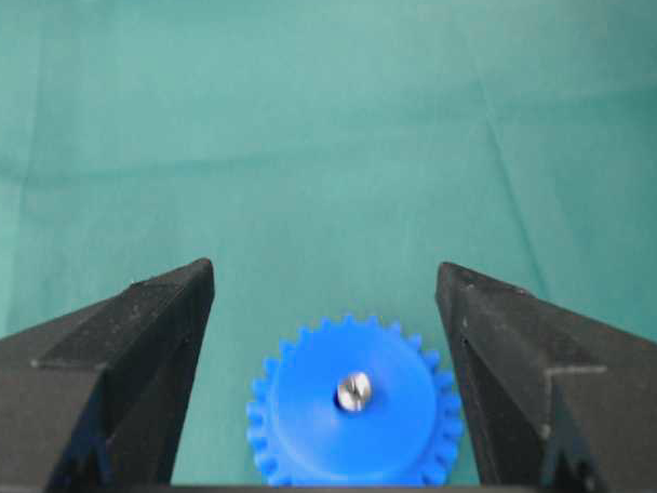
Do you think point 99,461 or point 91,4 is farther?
point 91,4

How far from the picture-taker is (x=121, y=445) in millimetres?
116

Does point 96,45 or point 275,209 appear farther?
point 96,45

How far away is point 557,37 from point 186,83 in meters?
0.209

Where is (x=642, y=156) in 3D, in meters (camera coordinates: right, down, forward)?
(0.155, -0.045, 0.348)

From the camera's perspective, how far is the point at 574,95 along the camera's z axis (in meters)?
0.372

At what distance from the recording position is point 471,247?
32.6cm

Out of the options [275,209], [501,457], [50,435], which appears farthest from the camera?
[275,209]

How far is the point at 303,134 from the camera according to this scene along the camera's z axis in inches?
14.52

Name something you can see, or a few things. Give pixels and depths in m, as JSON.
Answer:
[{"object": "shaft", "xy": [352, 392], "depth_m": 0.238}, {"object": "gear", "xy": [354, 421], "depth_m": 0.240}]

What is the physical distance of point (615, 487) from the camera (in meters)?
0.080

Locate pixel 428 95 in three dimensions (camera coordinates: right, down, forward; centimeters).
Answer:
(5.4, -8.1, 37.8)

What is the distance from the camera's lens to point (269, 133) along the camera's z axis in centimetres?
37.1

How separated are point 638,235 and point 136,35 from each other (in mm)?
296

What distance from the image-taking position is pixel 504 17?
40.5 centimetres

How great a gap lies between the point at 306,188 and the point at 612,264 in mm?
148

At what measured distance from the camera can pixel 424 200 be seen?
0.342m

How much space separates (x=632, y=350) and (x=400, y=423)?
5.67 inches
